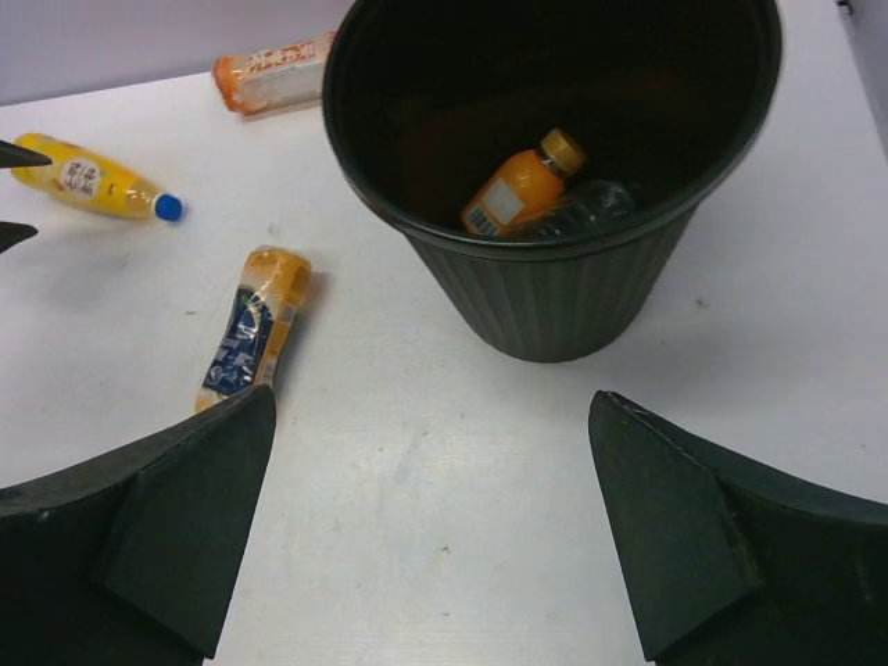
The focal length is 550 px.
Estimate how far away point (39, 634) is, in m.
0.07
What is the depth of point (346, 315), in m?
0.56
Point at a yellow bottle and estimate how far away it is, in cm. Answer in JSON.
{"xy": [81, 179], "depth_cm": 62.1}
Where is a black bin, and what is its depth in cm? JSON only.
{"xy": [439, 89], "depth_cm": 39.9}
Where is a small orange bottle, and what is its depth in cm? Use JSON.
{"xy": [525, 186], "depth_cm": 46.8}
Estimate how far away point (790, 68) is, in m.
0.55
